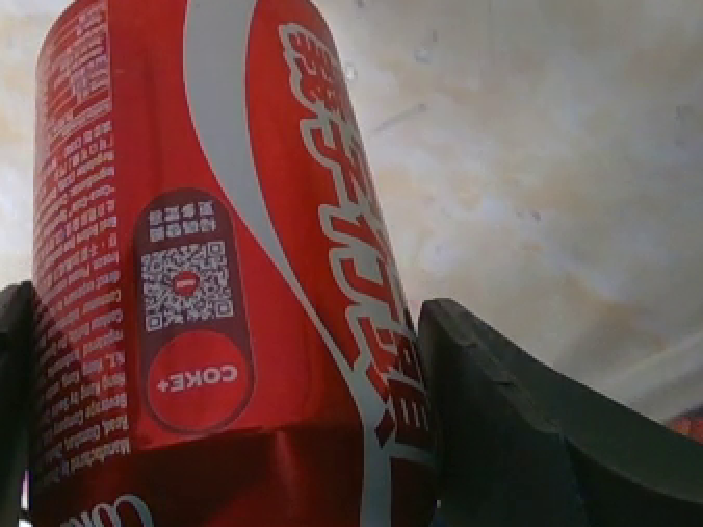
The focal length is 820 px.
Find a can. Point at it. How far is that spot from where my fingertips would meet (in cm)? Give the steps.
Where the fingertips would meet: at (245, 301), depth ~ 14.9 cm
Can: at (231, 423), depth ~ 10.2 cm
Ahead = object depth - fingertip depth = 10.2 - 14.9 = -4.7 cm
Right of the fingertips ~ -0.1 cm
Down from the fingertips ~ 0.9 cm
Total distance = sqrt(ahead**2 + right**2 + down**2) = sqrt((-4.7)**2 + (-0.1)**2 + 0.9**2) = 4.8 cm
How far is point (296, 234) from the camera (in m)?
0.120
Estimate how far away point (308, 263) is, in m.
0.118
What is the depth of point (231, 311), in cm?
11.0
